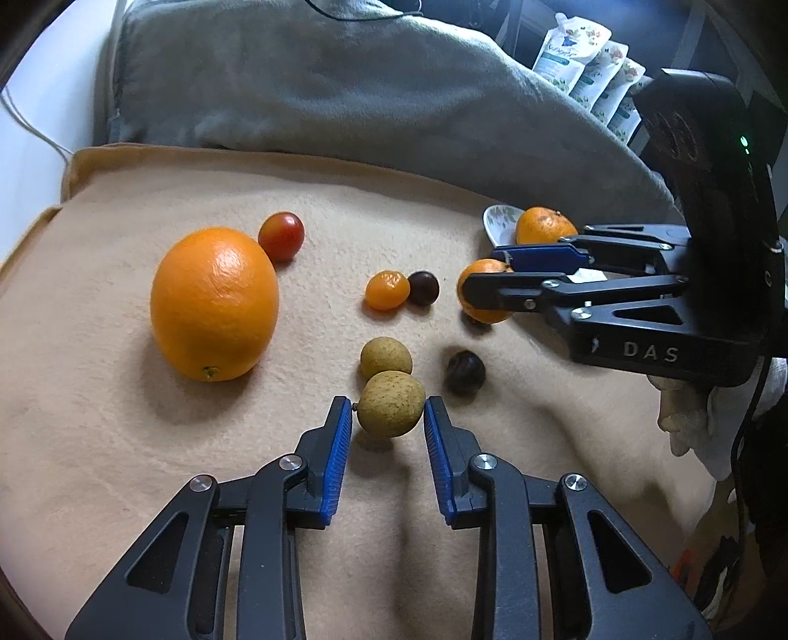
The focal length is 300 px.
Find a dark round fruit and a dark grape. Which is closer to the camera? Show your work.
Dark round fruit: at (465, 371), depth ≈ 15.7 cm
Dark grape: at (423, 287), depth ≈ 19.1 cm
Depths: 15.7 < 19.1
Answer: dark round fruit
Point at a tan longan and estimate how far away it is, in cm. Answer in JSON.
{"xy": [391, 405], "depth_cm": 11.1}
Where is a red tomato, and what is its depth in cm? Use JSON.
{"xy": [280, 237], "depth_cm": 17.3}
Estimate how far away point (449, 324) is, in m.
0.20
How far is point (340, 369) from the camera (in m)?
0.15
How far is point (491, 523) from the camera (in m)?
0.06
